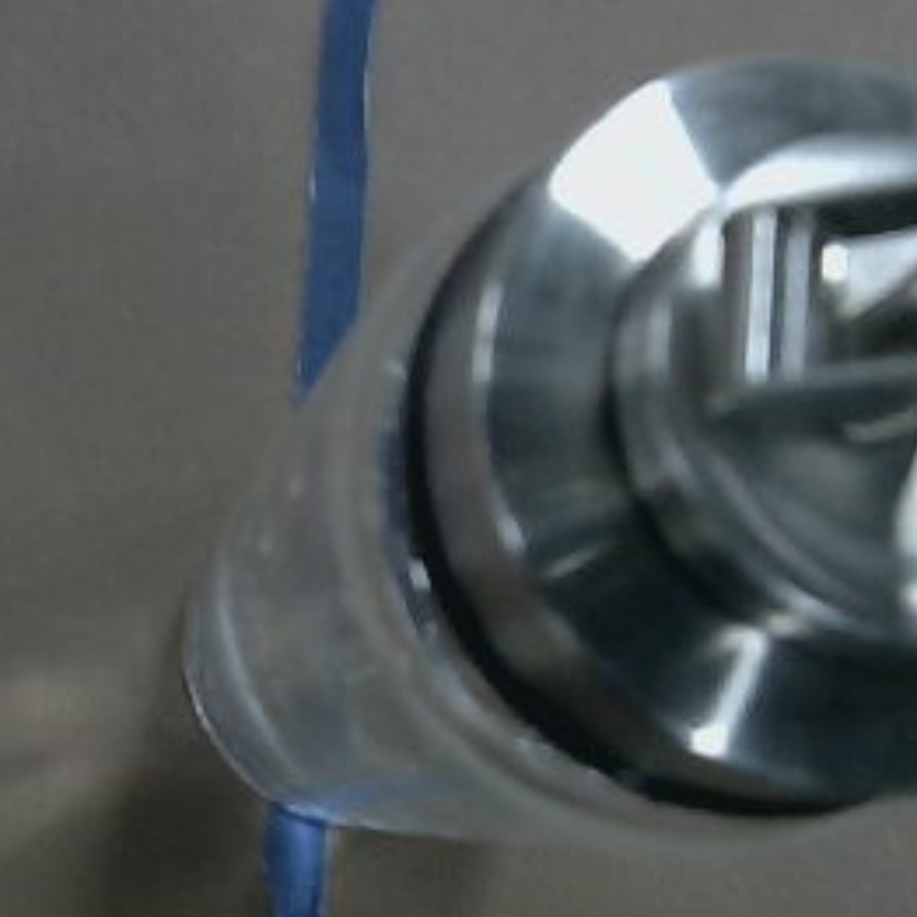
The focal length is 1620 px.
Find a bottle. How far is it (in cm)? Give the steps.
Pixel: (729, 502)
Edge pixels: (762, 62), (840, 806)
Apparent size = √((840 - 762)² + (806 - 62)²) = 748 px
Physical size ≈ 5.2 cm
Depth = focal length · physical size / apparent size = 1620 · 5.2 / 748 = 11.3 cm
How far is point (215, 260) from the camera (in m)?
0.27
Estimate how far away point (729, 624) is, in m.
0.11
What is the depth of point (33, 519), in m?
0.26
